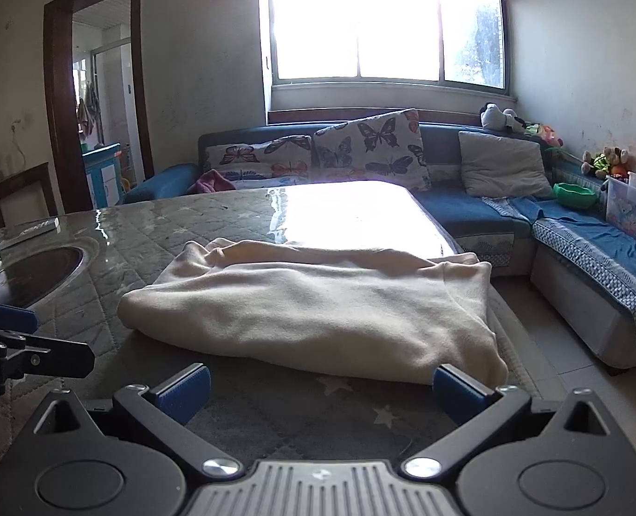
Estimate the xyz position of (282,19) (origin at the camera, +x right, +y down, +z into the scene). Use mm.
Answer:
(-283, -1945, 2295)

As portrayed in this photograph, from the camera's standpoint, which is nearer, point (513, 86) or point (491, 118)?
point (491, 118)

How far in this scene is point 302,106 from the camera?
8.141 feet

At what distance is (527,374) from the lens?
18.9 cm

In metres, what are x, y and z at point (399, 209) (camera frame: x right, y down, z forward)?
(0.121, -0.074, 0.507)

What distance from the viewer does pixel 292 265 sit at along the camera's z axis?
31.4 cm

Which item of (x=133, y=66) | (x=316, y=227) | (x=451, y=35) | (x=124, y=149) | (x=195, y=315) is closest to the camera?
(x=195, y=315)

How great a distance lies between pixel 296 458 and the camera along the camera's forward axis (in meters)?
0.155

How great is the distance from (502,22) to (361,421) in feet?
11.186

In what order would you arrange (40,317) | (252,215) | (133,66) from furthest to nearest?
(133,66) > (252,215) > (40,317)

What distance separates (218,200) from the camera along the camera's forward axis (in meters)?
0.610

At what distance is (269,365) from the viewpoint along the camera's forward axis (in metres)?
0.230

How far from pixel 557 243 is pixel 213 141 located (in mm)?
1890

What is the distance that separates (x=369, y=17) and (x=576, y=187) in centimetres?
202.3

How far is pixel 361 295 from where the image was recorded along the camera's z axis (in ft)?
0.883

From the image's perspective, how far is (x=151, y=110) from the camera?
187.8cm

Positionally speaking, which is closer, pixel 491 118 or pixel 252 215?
pixel 252 215

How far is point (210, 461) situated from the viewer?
0.057m

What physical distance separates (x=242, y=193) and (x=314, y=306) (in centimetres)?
44.0

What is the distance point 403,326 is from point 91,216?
68.8cm

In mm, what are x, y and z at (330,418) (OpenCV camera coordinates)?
(7, 93, 184)

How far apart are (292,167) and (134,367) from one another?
1709 mm

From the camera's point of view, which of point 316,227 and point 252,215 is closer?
point 316,227
